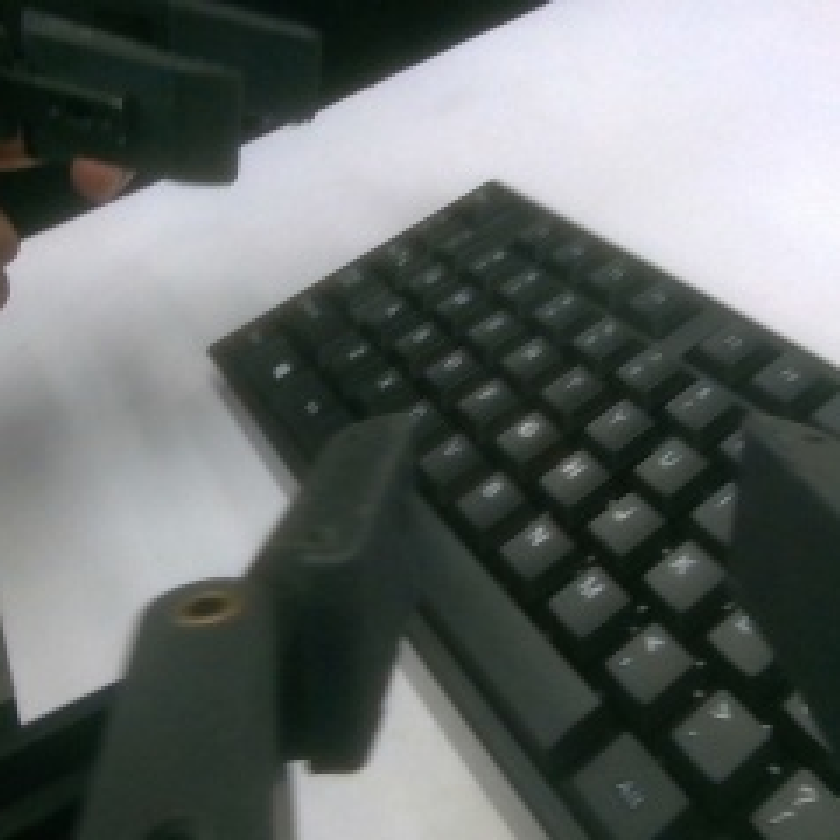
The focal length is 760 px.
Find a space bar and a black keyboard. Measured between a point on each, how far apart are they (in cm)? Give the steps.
Space bar: pixel (540, 694), depth ≈ 15.4 cm
Black keyboard: pixel (575, 376), depth ≈ 21.0 cm
Gap across the image ≈ 6.9 cm
Depth gap = 21.0 - 15.4 = 5.6 cm
Distance = √(gap across the image² + depth gap²) = √(6.9² + 5.6²) = 8.9 cm
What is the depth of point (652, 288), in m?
0.228
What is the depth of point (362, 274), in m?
0.268
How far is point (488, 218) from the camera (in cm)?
27.9
